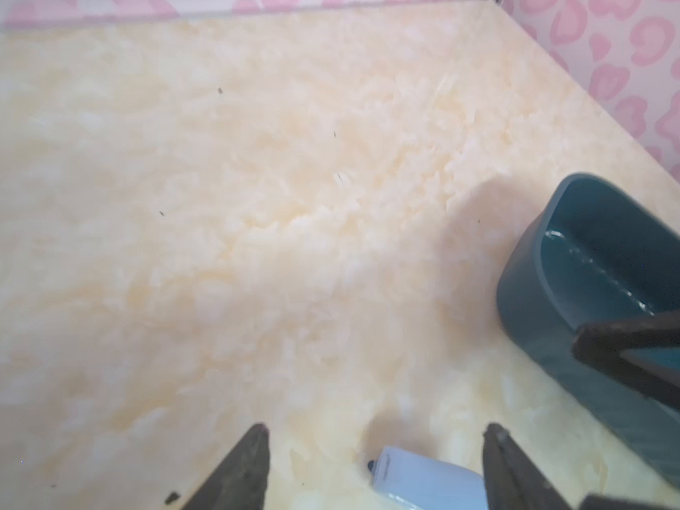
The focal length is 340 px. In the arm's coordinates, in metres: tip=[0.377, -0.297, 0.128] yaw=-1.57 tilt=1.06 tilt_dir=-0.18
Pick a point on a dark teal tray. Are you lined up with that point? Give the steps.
Dark teal tray: pixel (597, 264)
Going straight down, the gripper lands at: (306, 463)
Offset right in the picture ≈ 0.266 m
Offset up in the picture ≈ 0.155 m
Picture right, in the arm's axes = (cos(yaw), sin(yaw)) = (cos(-1.57), sin(-1.57)) = (0.001, -1.000)
Picture up, in the arm's axes = (-sin(yaw), cos(yaw)) = (1.000, 0.001)
Move = offset right · picture right + offset up · picture up = 0.266 · (0.001, -1.000) + 0.155 · (1.000, 0.001) = (0.155, -0.266) m
Goal = tip + move = (0.377, -0.297) + (0.155, -0.266) = (0.532, -0.563) m
Distance to move = √(0.155² + (-0.266)²) = 0.308 m
Lined up (within 0.02 m)? 0.308 ≥ 0.02, so no
